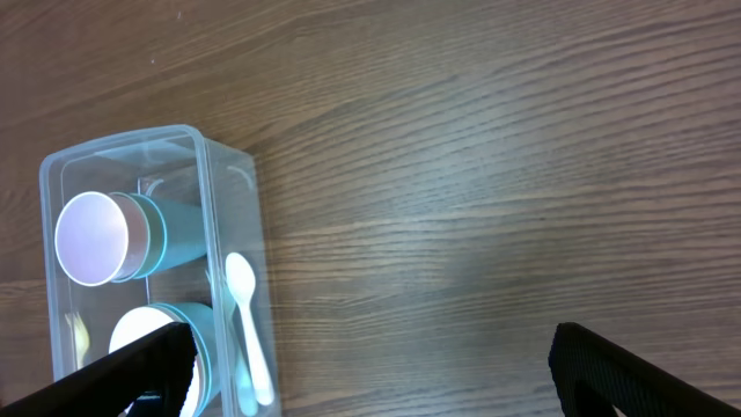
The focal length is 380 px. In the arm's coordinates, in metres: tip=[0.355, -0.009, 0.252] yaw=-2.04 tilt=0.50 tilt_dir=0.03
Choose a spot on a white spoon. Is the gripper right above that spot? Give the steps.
White spoon: at (240, 273)
Spot straight below the gripper: (440, 247)
Error right in the image ~ -0.198 m
Error up in the image ~ -0.030 m
Image right, in the arm's axes = (cos(yaw), sin(yaw)) = (cos(-2.04), sin(-2.04)) = (-0.452, -0.892)
Image up, in the arm's axes = (-sin(yaw), cos(yaw)) = (0.892, -0.452)
Move = error right * image right + error up * image up = -0.198 * (-0.452, -0.892) + (-0.030) * (0.892, -0.452) = (0.063, 0.190) m
New position = tip + move = (0.355, -0.009) + (0.063, 0.190) = (0.418, 0.181) m
Distance to move = sqrt(0.063**2 + 0.190**2) = 0.200 m
Lined up (within 0.02 m)? 0.200 >= 0.02, so no
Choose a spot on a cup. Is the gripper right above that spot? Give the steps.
Cup: at (101, 238)
Spot straight below the gripper: (440, 247)
Error right in the image ~ -0.256 m
Error up in the image ~ 0.012 m
Image right, in the arm's axes = (cos(yaw), sin(yaw)) = (cos(-2.04), sin(-2.04)) = (-0.452, -0.892)
Image up, in the arm's axes = (-sin(yaw), cos(yaw)) = (0.892, -0.452)
Move = error right * image right + error up * image up = -0.256 * (-0.452, -0.892) + 0.012 * (0.892, -0.452) = (0.126, 0.223) m
New position = tip + move = (0.355, -0.009) + (0.126, 0.223) = (0.481, 0.214) m
Distance to move = sqrt(0.126**2 + 0.223**2) = 0.256 m
Lined up (within 0.02 m)? 0.256 >= 0.02, so no
